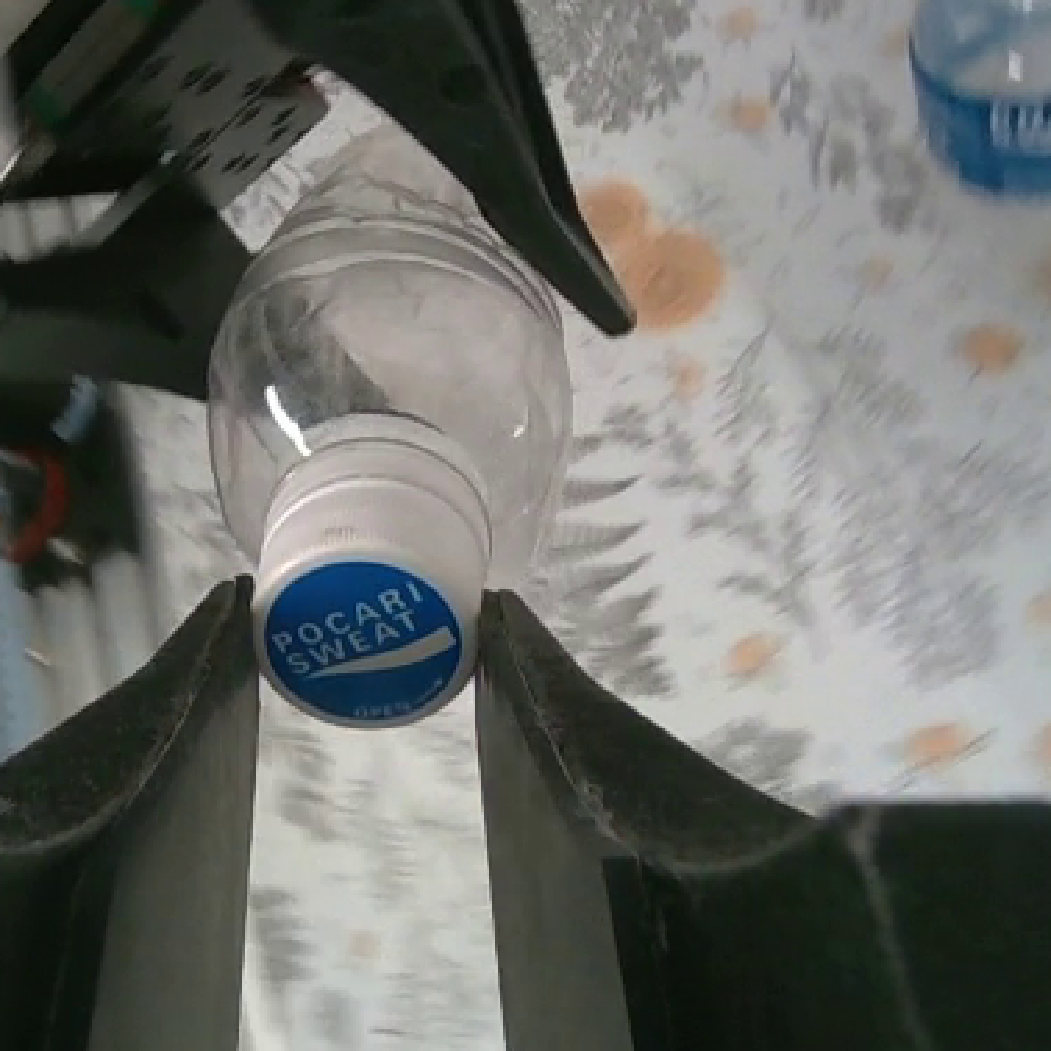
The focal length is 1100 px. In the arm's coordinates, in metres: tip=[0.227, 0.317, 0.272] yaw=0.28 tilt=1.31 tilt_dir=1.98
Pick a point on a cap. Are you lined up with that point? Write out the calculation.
Cap: pixel (362, 626)
Spot straight below the gripper: (373, 608)
Offset right in the picture ~ 0.010 m
Offset up in the picture ~ -0.009 m
Picture right, in the arm's axes = (cos(yaw), sin(yaw)) = (cos(0.28), sin(0.28)) = (0.961, 0.276)
Picture up, in the arm's axes = (-sin(yaw), cos(yaw)) = (-0.276, 0.961)
Move = offset right * picture right + offset up * picture up = 0.010 * (0.961, 0.276) + (-0.009) * (-0.276, 0.961) = (0.012, -0.006) m
Goal = tip + move = (0.227, 0.317) + (0.012, -0.006) = (0.239, 0.311) m
Length of the move = sqrt(0.012**2 + (-0.006)**2) = 0.013 m
Lined up (within 0.02 m)? 0.013 < 0.02, so yes
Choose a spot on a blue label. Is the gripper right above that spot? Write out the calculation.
Blue label: pixel (1038, 129)
Spot straight below the gripper: (373, 608)
Offset right in the picture ~ 0.120 m
Offset up in the picture ~ 0.153 m
Picture right, in the arm's axes = (cos(yaw), sin(yaw)) = (cos(0.28), sin(0.28)) = (0.961, 0.276)
Picture up, in the arm's axes = (-sin(yaw), cos(yaw)) = (-0.276, 0.961)
Move = offset right * picture right + offset up * picture up = 0.120 * (0.961, 0.276) + 0.153 * (-0.276, 0.961) = (0.073, 0.180) m
Goal = tip + move = (0.227, 0.317) + (0.073, 0.180) = (0.300, 0.497) m
Length of the move = sqrt(0.073**2 + 0.180**2) = 0.194 m
Lined up (within 0.02 m)? 0.194 >= 0.02, so no
